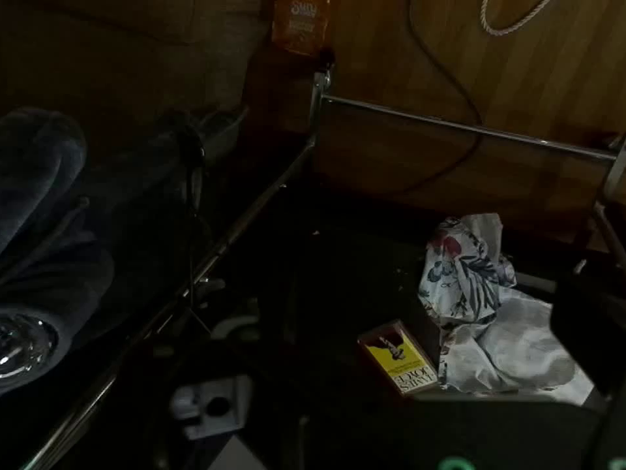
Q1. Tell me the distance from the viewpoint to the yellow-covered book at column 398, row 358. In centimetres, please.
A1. It's roughly 98.4 centimetres from the lens.

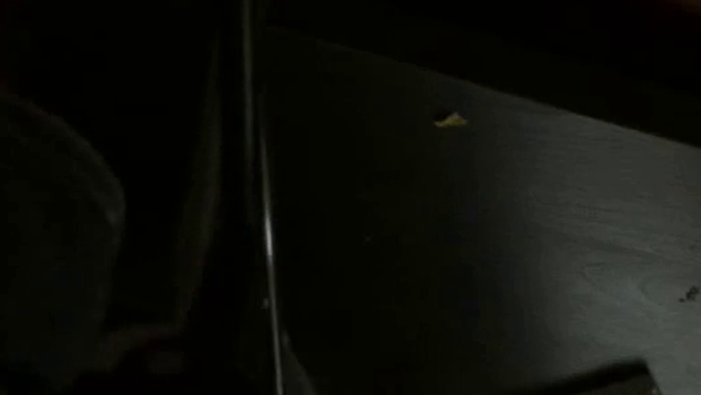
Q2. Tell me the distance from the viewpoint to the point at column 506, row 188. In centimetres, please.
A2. It's roughly 50.9 centimetres from the lens.

